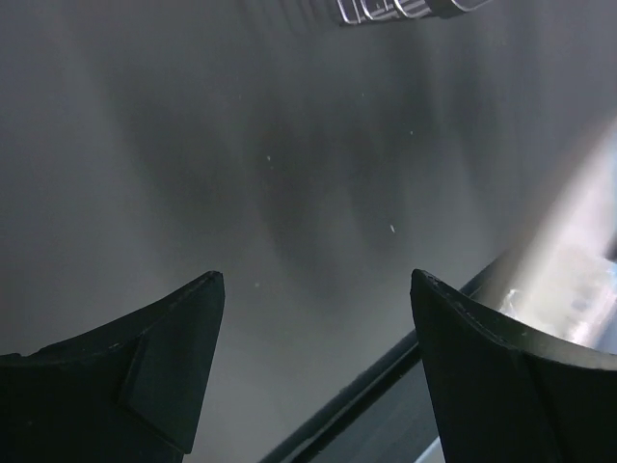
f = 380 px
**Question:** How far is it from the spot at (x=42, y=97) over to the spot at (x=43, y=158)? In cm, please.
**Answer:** 3.0cm

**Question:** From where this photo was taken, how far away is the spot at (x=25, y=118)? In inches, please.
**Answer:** 7.4in

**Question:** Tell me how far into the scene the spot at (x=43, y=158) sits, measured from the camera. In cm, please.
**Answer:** 19.4cm

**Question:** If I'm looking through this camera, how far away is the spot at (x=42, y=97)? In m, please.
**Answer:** 0.189m

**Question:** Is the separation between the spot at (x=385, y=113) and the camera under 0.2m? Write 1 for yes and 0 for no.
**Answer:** 0

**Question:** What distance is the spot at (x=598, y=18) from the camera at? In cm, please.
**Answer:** 50.3cm

